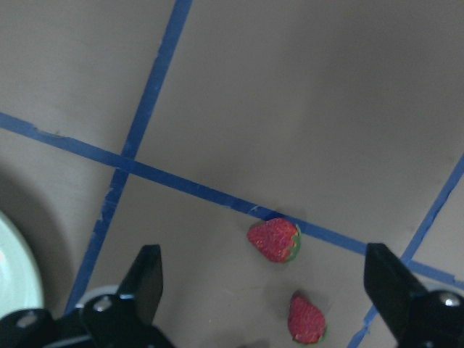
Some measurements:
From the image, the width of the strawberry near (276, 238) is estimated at 1.3 inches.
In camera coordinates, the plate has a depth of 9.4 inches.
